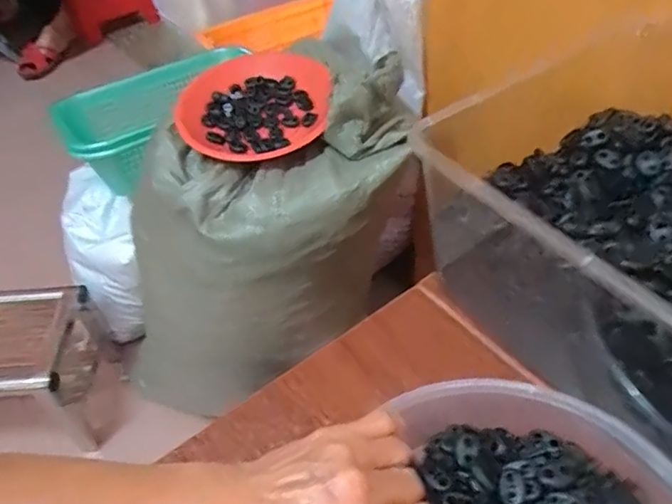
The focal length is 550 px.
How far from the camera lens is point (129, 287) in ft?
3.075

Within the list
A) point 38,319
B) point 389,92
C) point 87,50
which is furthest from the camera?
point 87,50

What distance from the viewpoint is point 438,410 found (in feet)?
1.216

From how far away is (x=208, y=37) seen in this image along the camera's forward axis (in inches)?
44.57

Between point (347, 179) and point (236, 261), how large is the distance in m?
0.152

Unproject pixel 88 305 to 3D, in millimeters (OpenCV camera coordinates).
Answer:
(-421, 90, 942)

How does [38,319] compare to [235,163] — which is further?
[38,319]

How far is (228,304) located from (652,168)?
460 mm

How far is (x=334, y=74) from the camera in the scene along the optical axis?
0.604 meters

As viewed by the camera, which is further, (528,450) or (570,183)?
(570,183)

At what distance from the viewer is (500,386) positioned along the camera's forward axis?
34.5 cm

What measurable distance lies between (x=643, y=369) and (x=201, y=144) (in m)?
0.499

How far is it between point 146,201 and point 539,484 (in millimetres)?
512

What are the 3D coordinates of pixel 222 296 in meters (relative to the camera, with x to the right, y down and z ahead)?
(-0.134, 0.053, 0.654)

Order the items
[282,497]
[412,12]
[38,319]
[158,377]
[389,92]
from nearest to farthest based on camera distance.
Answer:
1. [282,497]
2. [389,92]
3. [412,12]
4. [38,319]
5. [158,377]

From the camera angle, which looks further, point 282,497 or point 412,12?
point 412,12

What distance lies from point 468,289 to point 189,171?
0.362 metres

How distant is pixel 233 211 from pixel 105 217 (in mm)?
440

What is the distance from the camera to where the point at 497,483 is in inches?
12.71

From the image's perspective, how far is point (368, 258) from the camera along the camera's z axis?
0.679 meters

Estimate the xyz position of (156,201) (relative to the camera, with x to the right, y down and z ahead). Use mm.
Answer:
(-207, -58, 635)

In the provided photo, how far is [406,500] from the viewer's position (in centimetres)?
27.9

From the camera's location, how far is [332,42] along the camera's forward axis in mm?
741
